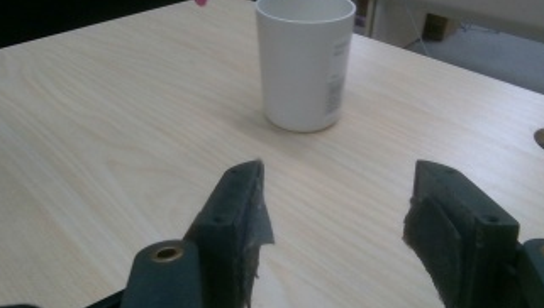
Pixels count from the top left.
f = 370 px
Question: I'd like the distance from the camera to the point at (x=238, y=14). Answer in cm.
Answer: 54.7 centimetres

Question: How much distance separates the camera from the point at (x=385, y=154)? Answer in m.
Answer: 0.291 metres

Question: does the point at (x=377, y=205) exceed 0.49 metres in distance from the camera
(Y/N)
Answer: N

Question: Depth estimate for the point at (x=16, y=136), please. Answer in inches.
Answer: 12.6 inches

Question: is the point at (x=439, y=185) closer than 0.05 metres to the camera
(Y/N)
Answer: N

